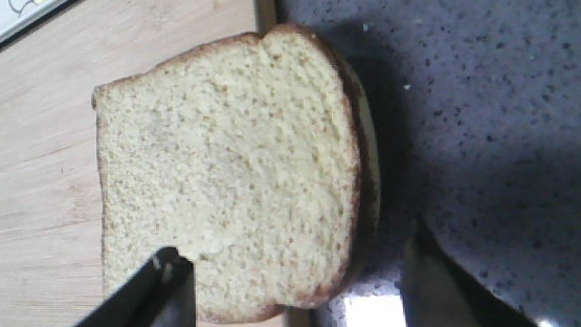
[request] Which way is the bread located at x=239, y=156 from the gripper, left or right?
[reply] left
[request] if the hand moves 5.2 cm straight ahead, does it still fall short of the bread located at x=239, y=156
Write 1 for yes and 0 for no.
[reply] 1
